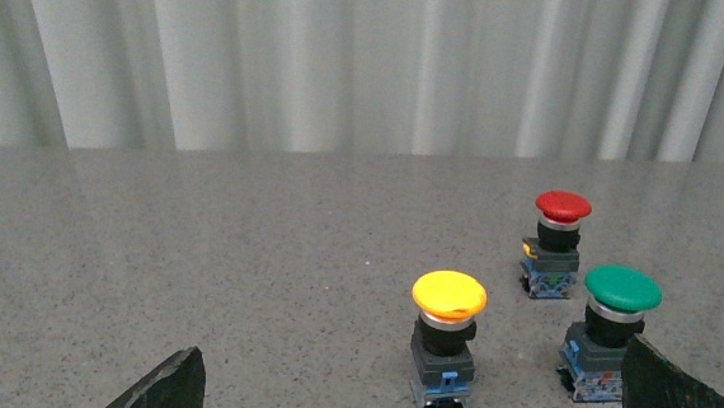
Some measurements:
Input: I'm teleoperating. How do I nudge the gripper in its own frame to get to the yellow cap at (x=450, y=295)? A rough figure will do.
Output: Move the gripper 4 centimeters to the right, 8 centimeters down and 14 centimeters forward.
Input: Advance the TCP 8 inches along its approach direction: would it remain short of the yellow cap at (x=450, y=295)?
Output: no
